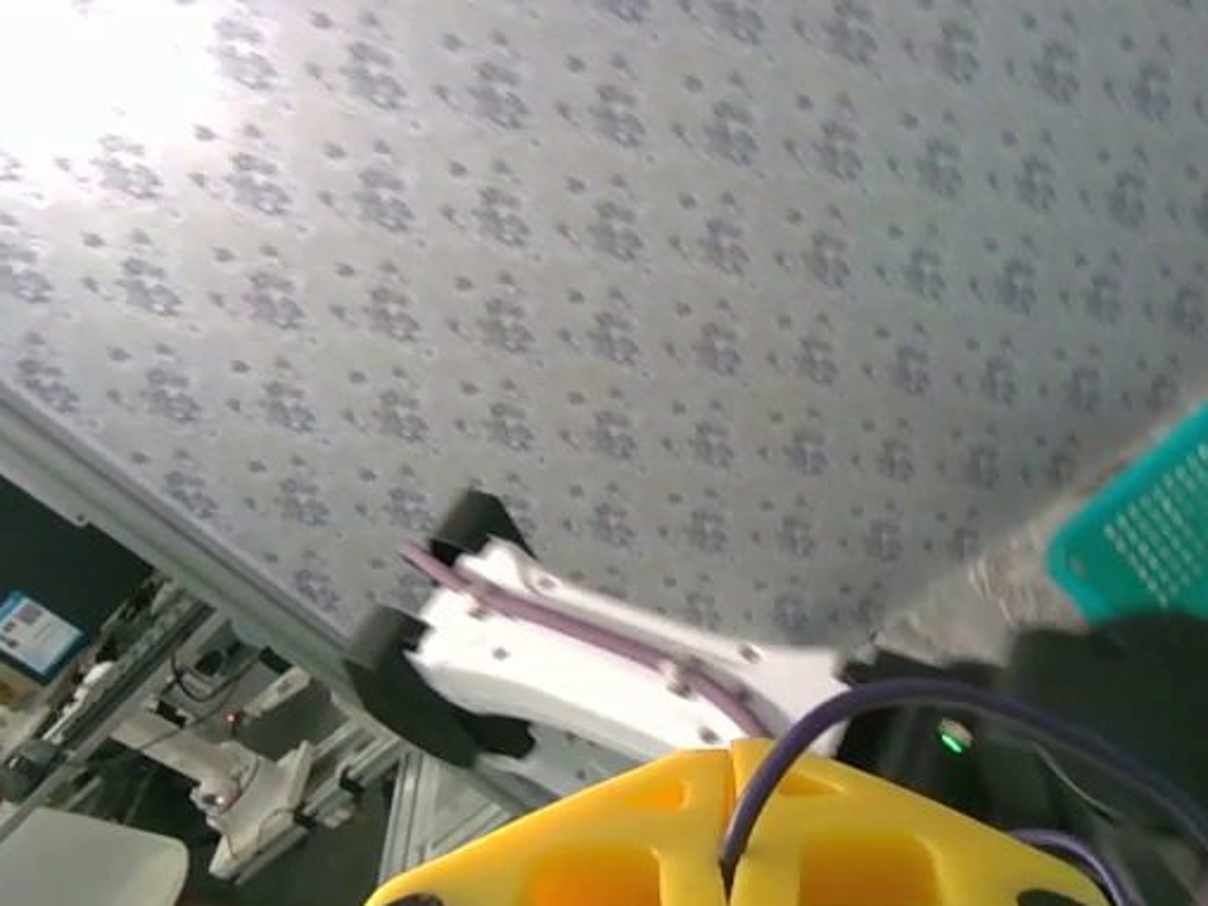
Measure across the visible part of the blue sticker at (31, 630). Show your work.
True size ≈ 5.1 cm
Endpoints: (12, 661), (45, 609)
Size in pixels = √((45 − 12)² + (661 − 609)²) = 62 px
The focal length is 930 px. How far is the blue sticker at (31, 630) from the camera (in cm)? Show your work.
Distance from the camera = focal length × true size / size in pixels = 930 × 5.1 / 62 = 76.5 cm
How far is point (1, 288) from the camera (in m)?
0.667
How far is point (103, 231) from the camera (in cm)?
66.2
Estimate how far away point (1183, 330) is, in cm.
84.7
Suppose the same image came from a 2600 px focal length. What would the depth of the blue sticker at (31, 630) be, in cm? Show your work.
Distance from the camera = focal length × true size / size in pixels = 2600 × 5.1 / 62 = 213.9 cm
